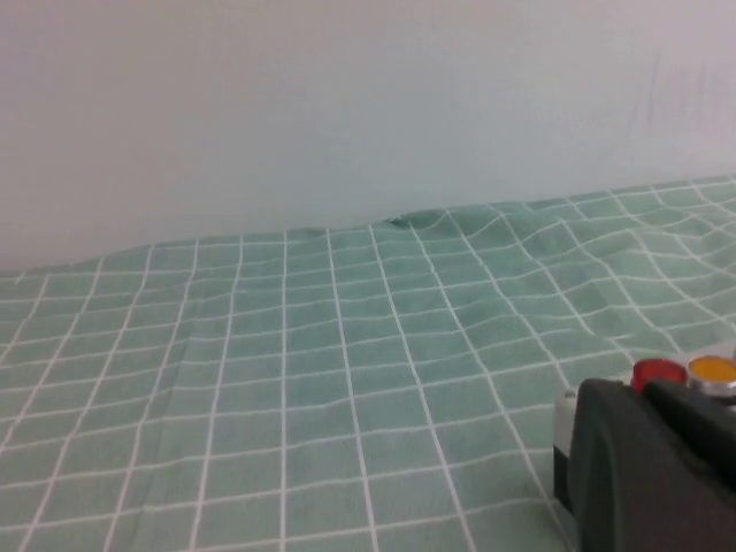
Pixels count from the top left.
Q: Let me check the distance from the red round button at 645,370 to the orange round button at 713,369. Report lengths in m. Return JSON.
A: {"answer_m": 0.038}
